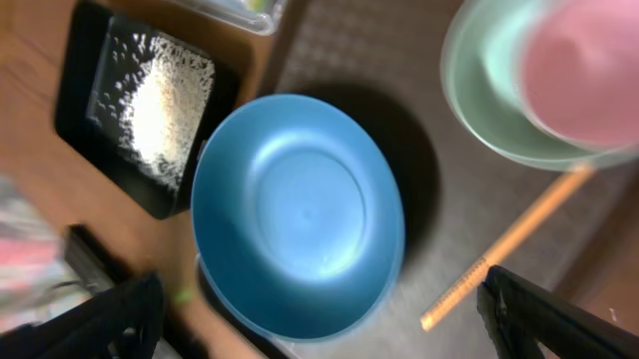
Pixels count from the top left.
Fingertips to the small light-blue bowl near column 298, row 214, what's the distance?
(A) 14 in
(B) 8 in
B
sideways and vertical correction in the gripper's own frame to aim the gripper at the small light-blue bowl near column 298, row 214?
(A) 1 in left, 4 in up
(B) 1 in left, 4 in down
B
